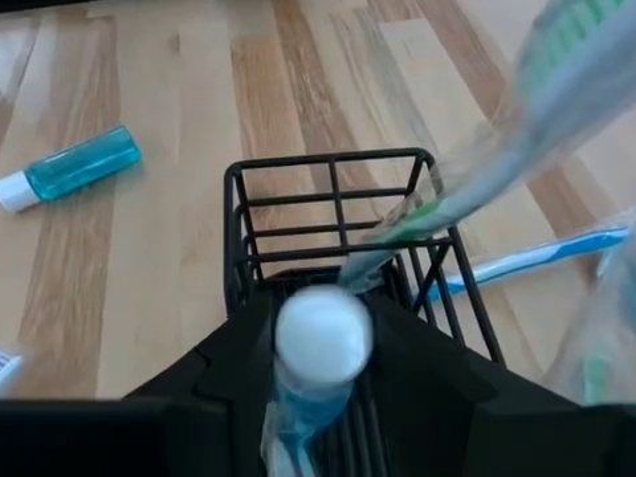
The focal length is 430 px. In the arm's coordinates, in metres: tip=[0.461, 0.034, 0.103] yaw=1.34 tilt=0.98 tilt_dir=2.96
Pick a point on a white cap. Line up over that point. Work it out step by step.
White cap: pixel (317, 330)
Where the gripper would land: (320, 312)
Offset right in the picture ≈ -0.001 m
Offset up in the picture ≈ -0.010 m
Picture right, in the arm's axes = (cos(yaw), sin(yaw)) = (cos(1.34), sin(1.34)) = (0.229, 0.973)
Picture up, in the arm's axes = (-sin(yaw), cos(yaw)) = (-0.973, 0.229)
Move = offset right × picture right + offset up × picture up = -0.001 × (0.229, 0.973) + (-0.010) × (-0.973, 0.229) = (0.010, -0.003) m
Target = tip + move = (0.461, 0.034) + (0.010, -0.003) = (0.471, 0.031) m
Length of the move = √(0.010² + (-0.003)²) = 0.010 m
Lined up before the move (within 0.02 m)? 0.010 < 0.02, so yes
